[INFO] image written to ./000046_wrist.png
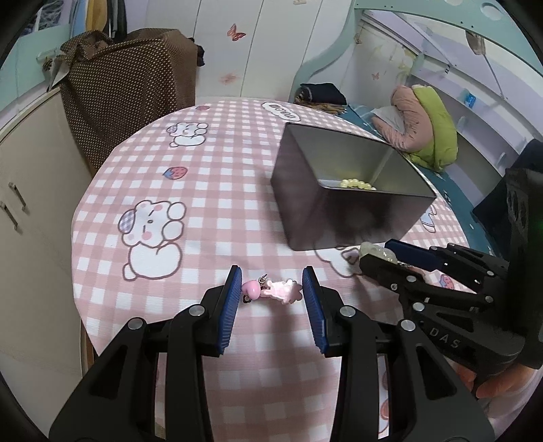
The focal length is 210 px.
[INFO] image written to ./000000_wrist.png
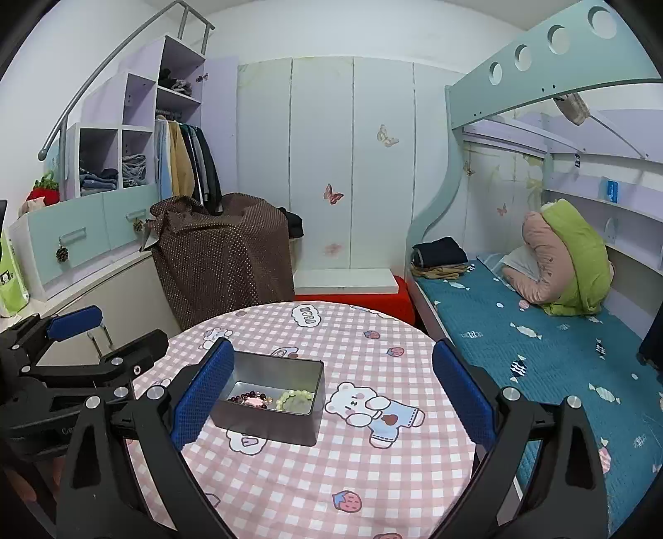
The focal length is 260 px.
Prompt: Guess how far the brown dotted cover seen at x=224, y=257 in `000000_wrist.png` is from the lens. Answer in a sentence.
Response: Looking through the camera, the brown dotted cover seen at x=224, y=257 in `000000_wrist.png` is about 90.3 cm away.

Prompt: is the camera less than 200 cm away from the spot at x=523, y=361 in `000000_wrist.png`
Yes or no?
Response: Yes

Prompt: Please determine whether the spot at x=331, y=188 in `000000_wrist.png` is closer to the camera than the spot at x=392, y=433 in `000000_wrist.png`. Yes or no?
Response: No

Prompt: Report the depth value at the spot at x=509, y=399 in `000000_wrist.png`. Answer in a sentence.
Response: The depth of the spot at x=509, y=399 in `000000_wrist.png` is 5.9 cm.

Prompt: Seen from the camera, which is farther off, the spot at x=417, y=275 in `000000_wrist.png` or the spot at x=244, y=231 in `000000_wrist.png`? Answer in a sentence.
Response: Comparing the spot at x=417, y=275 in `000000_wrist.png` with the spot at x=244, y=231 in `000000_wrist.png`, the object at greater depth is the spot at x=417, y=275 in `000000_wrist.png`.

